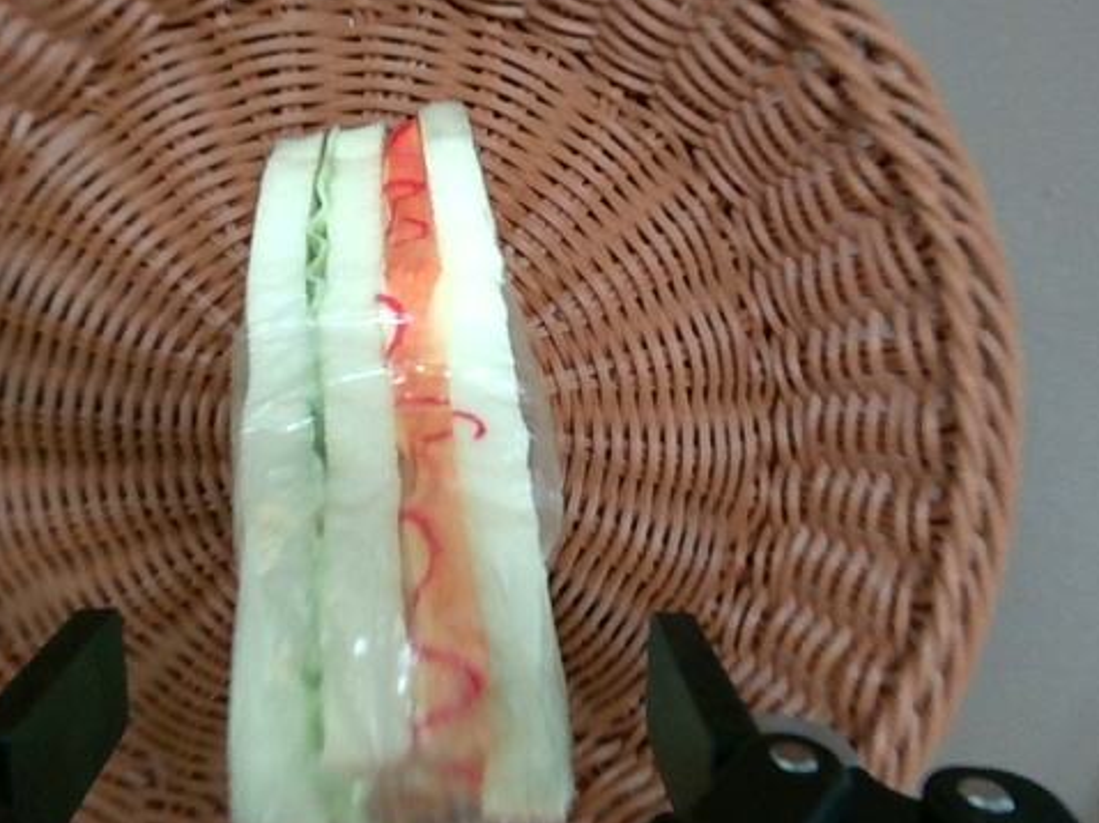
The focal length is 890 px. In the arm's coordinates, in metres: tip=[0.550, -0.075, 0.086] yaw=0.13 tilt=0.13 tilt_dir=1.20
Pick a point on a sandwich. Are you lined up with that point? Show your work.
Sandwich: at (385, 516)
Going straight down, the gripper lands at: (393, 628)
Error right in the picture ≈ -0.002 m
Error up in the picture ≈ 0.026 m
Picture right, in the arm's axes = (cos(yaw), sin(yaw)) = (cos(0.13), sin(0.13)) = (0.992, 0.130)
Picture up, in the arm's axes = (-sin(yaw), cos(yaw)) = (-0.130, 0.992)
Move = error right * picture right + error up * picture up = -0.002 * (0.992, 0.130) + 0.026 * (-0.130, 0.992) = (-0.005, 0.026) m
Target = tip + move = (0.550, -0.075) + (-0.005, 0.026) = (0.545, -0.049) m
Length of the move = sqrt((-0.005)^2 + 0.026^2) = 0.026 m
Lined up (within 0.02 m)? 0.026 >= 0.02, so no
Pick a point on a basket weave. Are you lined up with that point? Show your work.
Basket weave: at (752, 309)
Going straight down, the gripper lands at: (393, 628)
Error right in the picture ≈ 0.093 m
Error up in the picture ≈ 0.056 m
Picture right, in the arm's axes = (cos(yaw), sin(yaw)) = (cos(0.13), sin(0.13)) = (0.992, 0.130)
Picture up, in the arm's axes = (-sin(yaw), cos(yaw)) = (-0.130, 0.992)
Move = error right * picture right + error up * picture up = 0.093 * (0.992, 0.130) + 0.056 * (-0.130, 0.992) = (0.085, 0.068) m
Target = tip + move = (0.550, -0.075) + (0.085, 0.068) = (0.635, -0.007) m
Length of the move = sqrt(0.085^2 + 0.068^2) = 0.109 m
Lined up (within 0.02 m)? 0.109 >= 0.02, so no
